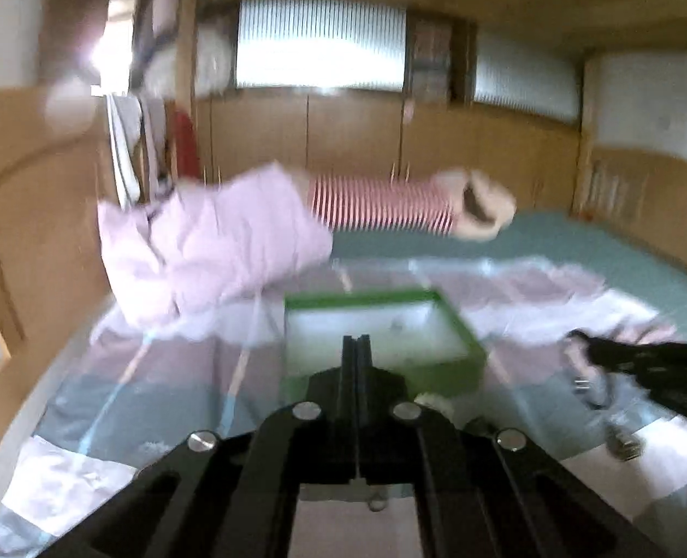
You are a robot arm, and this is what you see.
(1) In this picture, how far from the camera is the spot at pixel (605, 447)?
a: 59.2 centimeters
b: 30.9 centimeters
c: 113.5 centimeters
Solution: b
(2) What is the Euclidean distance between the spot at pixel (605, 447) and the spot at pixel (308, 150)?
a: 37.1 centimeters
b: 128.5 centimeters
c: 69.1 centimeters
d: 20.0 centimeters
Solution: b
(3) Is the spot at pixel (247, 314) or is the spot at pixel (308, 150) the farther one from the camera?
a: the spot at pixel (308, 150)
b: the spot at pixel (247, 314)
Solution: a
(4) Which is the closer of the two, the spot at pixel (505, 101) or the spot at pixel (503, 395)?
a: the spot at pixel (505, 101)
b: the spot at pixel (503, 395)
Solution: b
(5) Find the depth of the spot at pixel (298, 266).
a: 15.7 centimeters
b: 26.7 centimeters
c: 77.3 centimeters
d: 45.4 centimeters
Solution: c
